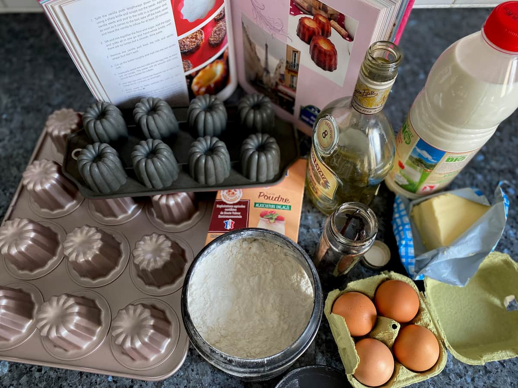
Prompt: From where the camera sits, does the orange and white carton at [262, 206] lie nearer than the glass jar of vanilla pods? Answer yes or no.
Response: No.

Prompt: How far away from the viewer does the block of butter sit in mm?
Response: 589 millimetres.

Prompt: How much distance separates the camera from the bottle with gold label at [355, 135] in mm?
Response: 554 millimetres.

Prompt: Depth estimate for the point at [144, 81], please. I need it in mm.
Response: 608 millimetres.

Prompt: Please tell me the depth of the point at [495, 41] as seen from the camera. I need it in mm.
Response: 475 millimetres.

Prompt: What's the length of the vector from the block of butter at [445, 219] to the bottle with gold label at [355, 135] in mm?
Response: 136 millimetres.

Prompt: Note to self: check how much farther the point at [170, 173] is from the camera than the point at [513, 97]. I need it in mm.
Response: 84 millimetres.

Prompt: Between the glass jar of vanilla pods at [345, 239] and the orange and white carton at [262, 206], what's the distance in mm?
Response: 115 millimetres.

